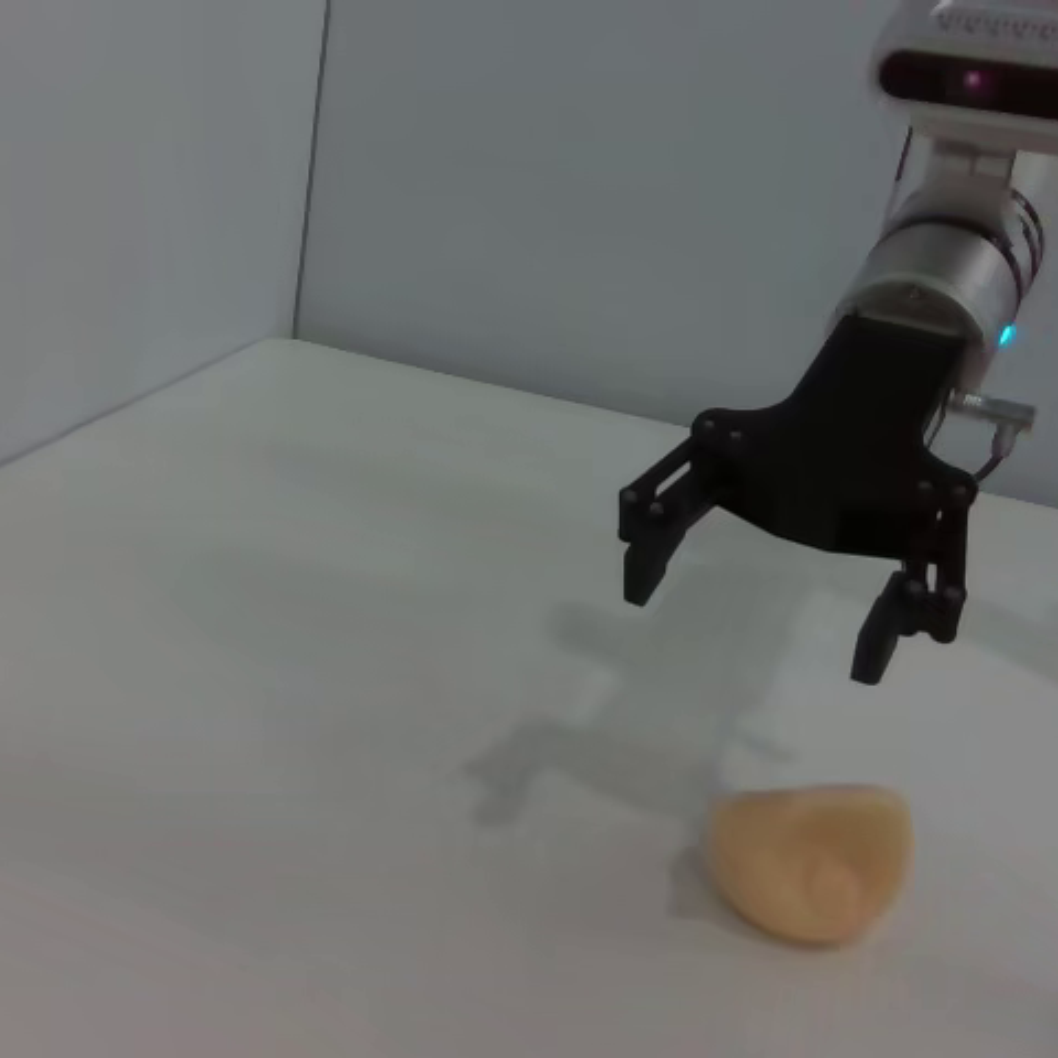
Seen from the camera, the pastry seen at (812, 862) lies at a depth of 42.7 centimetres.
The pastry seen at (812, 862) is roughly 6.5 centimetres across.
